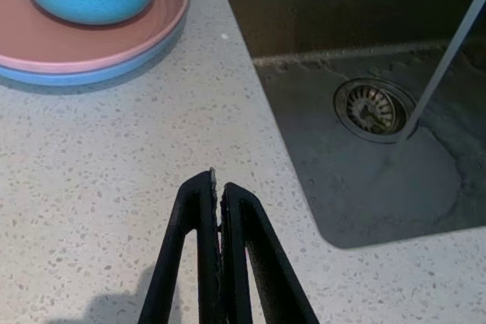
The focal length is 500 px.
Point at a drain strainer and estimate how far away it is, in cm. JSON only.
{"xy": [373, 104], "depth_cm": 65.7}
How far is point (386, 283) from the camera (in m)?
0.277
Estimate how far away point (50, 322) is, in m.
0.252
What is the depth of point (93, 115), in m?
0.326
